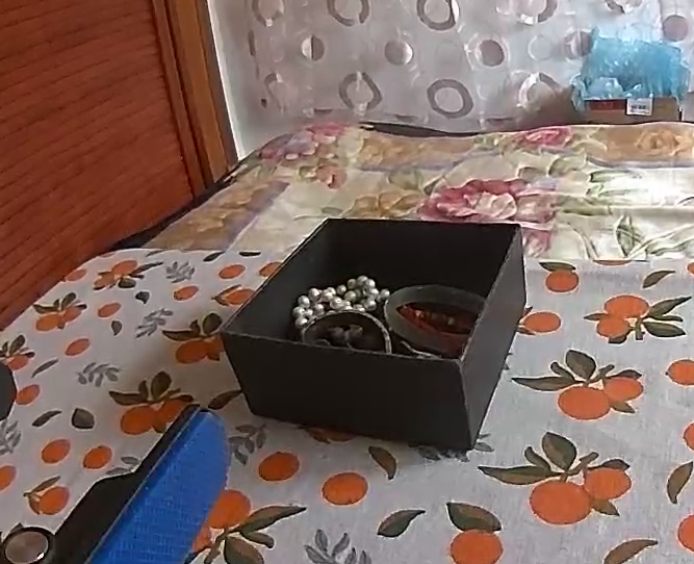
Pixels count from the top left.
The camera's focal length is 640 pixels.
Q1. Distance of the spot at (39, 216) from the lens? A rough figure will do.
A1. 1.06 m.

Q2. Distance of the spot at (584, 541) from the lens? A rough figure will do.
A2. 0.23 m.

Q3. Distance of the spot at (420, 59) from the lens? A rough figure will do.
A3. 2.10 m.

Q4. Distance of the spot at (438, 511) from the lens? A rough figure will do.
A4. 0.27 m.

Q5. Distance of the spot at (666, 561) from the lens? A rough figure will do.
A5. 0.21 m.

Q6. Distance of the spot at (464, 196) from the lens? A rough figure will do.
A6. 1.25 m.

